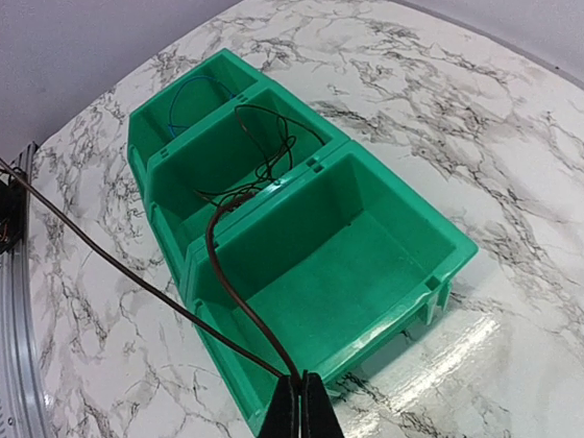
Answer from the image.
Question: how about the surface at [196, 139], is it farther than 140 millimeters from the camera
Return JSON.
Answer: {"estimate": true}

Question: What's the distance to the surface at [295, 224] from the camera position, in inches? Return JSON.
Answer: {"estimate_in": 10.5}

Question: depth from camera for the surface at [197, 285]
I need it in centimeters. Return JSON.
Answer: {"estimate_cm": 24.8}

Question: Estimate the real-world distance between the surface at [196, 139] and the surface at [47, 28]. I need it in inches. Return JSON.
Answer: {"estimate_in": 22.7}

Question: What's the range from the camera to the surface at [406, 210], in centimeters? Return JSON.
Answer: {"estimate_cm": 22.3}

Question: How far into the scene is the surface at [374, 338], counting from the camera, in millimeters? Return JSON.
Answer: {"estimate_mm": 182}

